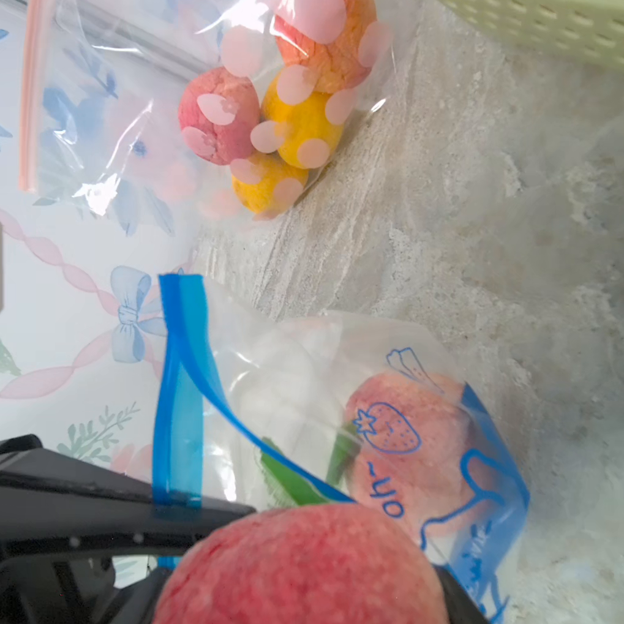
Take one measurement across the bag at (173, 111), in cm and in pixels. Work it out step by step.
True size ≈ 24.8 cm
Edges: (21, 111), (372, 111)
Size in pixels = 372 - 21 = 351 px
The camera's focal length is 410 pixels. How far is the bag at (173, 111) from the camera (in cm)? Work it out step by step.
Depth = focal length * true size / size in pixels = 410 * 24.8 / 351 = 29.0 cm
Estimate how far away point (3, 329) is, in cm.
56.5
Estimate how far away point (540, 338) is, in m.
0.193
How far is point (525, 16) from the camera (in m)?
0.163
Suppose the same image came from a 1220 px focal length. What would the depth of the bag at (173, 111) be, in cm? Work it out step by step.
Depth = focal length * true size / size in pixels = 1220 * 24.8 / 351 = 86.2 cm
